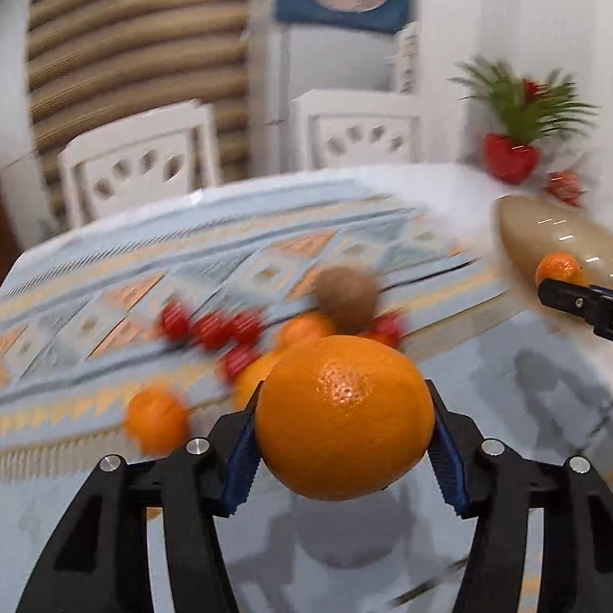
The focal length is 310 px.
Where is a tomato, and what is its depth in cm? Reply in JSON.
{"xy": [212, 331], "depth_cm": 22.7}
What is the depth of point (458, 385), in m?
0.226
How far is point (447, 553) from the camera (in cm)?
13.3
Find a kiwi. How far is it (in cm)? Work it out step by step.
Pixel: (344, 290)
Edge pixels: (316, 300), (377, 300)
Apparent span = 377 - 316 = 61 px
Real span ≈ 4.7 cm
Depth = focal length × real span / apparent span = 310 × 4.7 / 61 = 23.9 cm
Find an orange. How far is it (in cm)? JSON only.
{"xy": [344, 410], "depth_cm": 7.4}
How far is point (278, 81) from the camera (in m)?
0.874
